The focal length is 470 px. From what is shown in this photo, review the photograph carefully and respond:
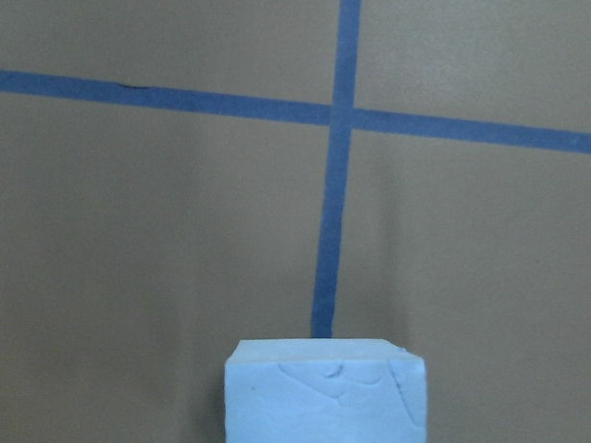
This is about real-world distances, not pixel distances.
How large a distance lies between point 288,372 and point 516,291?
12.2 cm

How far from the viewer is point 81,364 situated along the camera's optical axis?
206 mm

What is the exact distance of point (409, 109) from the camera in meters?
0.210

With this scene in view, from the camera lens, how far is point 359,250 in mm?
206

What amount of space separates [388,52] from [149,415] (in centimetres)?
19.0

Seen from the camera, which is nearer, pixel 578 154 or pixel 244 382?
pixel 244 382

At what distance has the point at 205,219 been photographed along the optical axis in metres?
0.208

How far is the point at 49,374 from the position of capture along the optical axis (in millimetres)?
206

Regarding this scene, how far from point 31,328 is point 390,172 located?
0.167 metres

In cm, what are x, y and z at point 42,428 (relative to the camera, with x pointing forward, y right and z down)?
(20.5, -10.5, 8.6)

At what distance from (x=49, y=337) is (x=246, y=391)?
0.114 meters

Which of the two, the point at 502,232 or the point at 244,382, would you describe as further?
the point at 502,232

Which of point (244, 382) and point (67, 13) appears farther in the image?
point (67, 13)

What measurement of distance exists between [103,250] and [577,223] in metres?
0.211

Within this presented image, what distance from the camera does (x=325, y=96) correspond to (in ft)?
0.691

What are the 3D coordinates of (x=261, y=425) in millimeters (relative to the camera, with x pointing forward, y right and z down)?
(135, -9, 58)

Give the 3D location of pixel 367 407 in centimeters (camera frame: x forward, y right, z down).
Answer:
(13.5, 2.1, 5.4)

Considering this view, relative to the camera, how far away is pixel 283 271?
20.6 centimetres

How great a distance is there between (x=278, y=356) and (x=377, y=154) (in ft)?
0.347

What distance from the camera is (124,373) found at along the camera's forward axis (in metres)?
0.205

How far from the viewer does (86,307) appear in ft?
0.681
